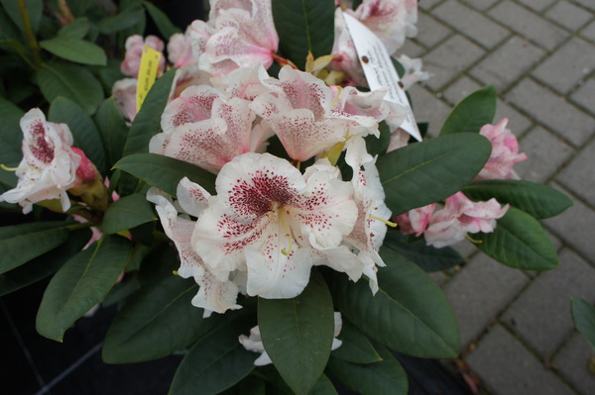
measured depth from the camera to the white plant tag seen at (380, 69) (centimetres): 53.1
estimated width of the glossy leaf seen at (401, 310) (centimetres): 5.0
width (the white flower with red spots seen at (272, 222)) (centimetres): 8.9
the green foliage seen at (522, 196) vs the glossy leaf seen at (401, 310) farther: green foliage
